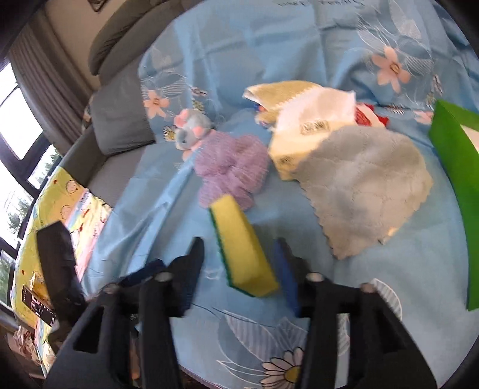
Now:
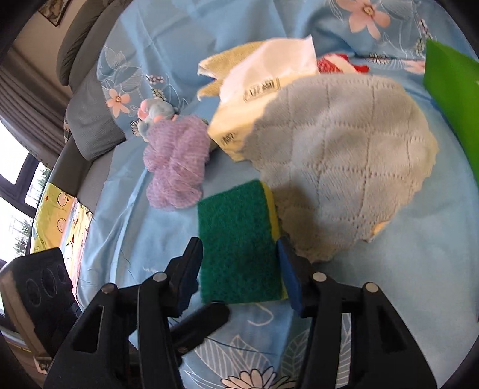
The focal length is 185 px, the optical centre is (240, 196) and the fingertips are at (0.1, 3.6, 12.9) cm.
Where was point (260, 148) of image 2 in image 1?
[310, 173]
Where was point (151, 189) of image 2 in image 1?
[206, 191]
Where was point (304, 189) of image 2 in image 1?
[341, 205]
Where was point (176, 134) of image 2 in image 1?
[235, 148]
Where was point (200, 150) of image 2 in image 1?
[262, 165]
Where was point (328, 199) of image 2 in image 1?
[358, 213]
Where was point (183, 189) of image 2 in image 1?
[239, 196]
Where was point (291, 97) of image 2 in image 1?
[340, 140]
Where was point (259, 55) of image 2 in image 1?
[314, 99]
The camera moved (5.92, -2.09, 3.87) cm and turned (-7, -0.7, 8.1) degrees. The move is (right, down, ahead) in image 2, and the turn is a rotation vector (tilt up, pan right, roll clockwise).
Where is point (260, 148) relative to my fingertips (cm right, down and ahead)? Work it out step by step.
Same point in image 1: (310, 173)
Lens distortion: too large to triangulate
Depth ≈ 16.0 cm
Right of the camera = (x − centre x) × depth ÷ focal length = (260 − 240) × 16.0 ÷ 185 = 1.7 cm
Down from the camera = (y − centre y) × depth ÷ focal length = (148 − 196) × 16.0 ÷ 185 = -4.2 cm
From the fingertips = (right, down, depth) − fingertips = (1.7, -4.2, 16.0) − (0.1, 3.6, 12.9) = (1.6, -7.8, 3.1) cm
Between the fingers? no
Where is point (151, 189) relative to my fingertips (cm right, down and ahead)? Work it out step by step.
Same point in image 1: (206, 191)
Lens distortion: too large to triangulate
Depth ≈ 19.8 cm
Right of the camera ≈ -10.4 cm
Down from the camera ≈ -0.8 cm
From the fingertips = (right, down, depth) − fingertips = (-10.4, -0.8, 19.8) − (0.1, 3.6, 12.9) = (-10.5, -4.4, 6.9) cm
Between the fingers? no
